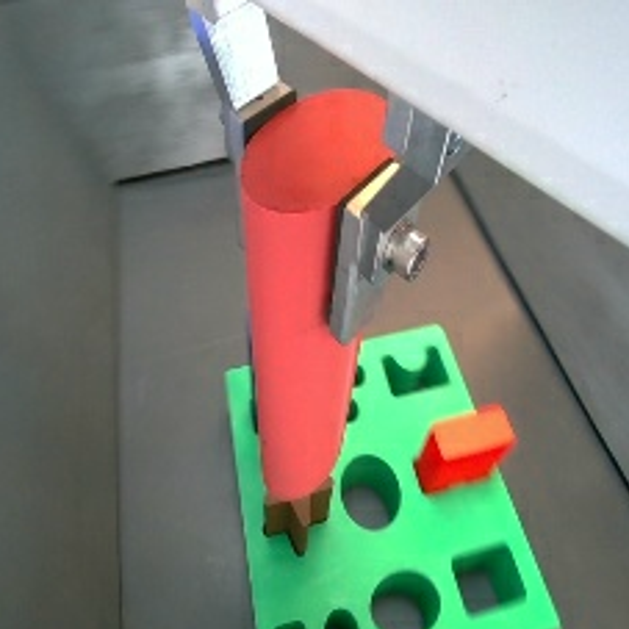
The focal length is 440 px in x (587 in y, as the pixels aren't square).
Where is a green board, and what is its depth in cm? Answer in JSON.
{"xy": [405, 594], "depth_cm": 37.8}
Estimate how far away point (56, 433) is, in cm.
39.7
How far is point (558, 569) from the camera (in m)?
0.39
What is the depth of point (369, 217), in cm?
11.2
